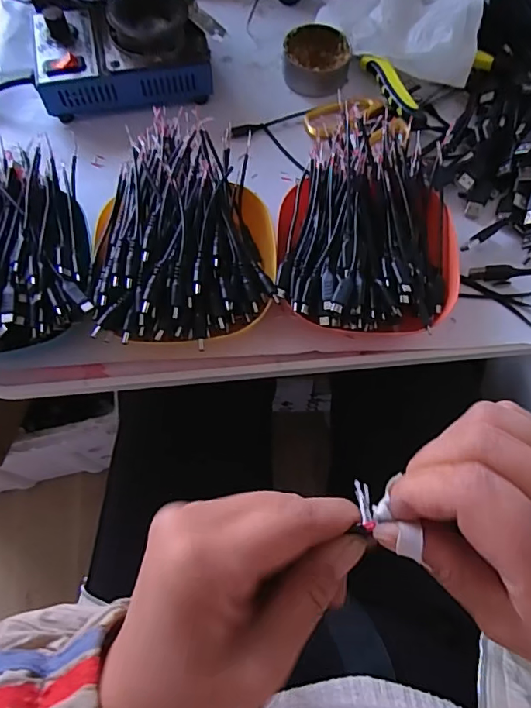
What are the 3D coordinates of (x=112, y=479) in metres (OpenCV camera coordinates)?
(-0.131, 0.108, 0.422)

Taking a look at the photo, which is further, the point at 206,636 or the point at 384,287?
the point at 384,287

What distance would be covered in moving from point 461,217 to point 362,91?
0.547ft

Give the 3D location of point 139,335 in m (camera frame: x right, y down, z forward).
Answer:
(-0.086, -0.013, 0.340)

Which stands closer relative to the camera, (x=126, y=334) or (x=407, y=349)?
(x=126, y=334)

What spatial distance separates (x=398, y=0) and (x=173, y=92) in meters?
0.230

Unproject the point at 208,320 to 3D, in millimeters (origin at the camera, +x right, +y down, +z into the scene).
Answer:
(-40, -23, 347)

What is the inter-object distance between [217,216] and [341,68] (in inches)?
8.86

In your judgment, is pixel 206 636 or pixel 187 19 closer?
pixel 206 636

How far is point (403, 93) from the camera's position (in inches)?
17.60

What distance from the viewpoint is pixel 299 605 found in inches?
7.04

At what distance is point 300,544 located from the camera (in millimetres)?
180

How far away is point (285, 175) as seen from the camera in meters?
0.443

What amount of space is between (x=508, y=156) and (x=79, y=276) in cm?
36.8

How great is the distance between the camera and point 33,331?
33.5 cm

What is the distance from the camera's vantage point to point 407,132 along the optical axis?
44.3 centimetres

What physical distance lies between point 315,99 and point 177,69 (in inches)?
5.05

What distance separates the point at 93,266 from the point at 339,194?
0.189 m

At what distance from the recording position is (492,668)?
0.907ft

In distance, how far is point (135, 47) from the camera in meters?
0.440

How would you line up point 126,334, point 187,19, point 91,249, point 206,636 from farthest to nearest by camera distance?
point 187,19, point 91,249, point 126,334, point 206,636

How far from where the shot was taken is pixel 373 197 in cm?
37.6

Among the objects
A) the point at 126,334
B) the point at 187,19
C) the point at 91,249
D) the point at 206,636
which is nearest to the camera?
the point at 206,636
